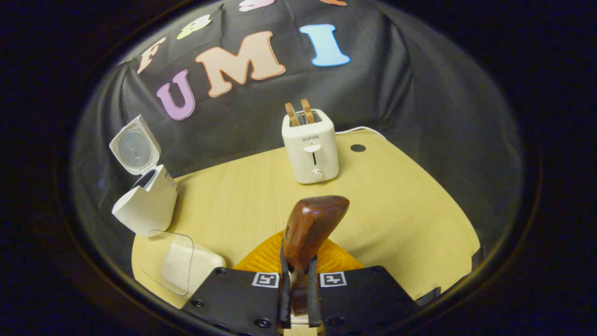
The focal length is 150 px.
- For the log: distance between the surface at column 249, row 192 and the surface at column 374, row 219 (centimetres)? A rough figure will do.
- Approximately 35 cm
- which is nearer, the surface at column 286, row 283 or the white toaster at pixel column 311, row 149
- The surface at column 286, row 283
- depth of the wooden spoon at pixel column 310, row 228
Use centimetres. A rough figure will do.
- Approximately 7 cm
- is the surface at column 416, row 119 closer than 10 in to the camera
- No
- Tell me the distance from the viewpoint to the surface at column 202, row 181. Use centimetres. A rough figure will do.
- Approximately 53 cm
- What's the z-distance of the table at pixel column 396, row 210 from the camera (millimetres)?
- Approximately 279 mm
